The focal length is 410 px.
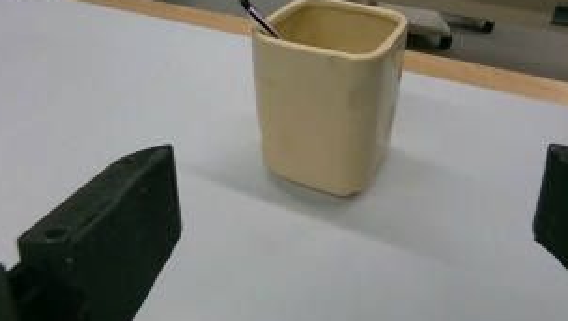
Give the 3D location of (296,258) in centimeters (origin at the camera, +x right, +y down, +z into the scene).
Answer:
(0.8, 5.7, 24.3)

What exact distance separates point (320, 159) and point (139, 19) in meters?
0.404

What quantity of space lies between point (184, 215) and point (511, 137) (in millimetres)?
265

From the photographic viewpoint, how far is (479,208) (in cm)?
26.5

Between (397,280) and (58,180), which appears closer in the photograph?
(397,280)

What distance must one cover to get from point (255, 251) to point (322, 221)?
0.047 m

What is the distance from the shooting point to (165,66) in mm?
439

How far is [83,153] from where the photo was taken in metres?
0.328

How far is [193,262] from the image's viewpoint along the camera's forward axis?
9.66 inches

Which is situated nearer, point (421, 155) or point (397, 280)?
point (397, 280)

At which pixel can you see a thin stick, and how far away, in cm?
[256, 13], 22.9 cm

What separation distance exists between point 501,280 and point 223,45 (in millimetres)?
376

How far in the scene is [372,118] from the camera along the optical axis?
23.4 cm

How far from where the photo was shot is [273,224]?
0.866 ft

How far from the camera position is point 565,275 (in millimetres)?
222

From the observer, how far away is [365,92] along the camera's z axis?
0.217m

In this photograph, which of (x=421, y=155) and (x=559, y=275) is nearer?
(x=559, y=275)

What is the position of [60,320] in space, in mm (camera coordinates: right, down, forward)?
(-33, 24, 65)
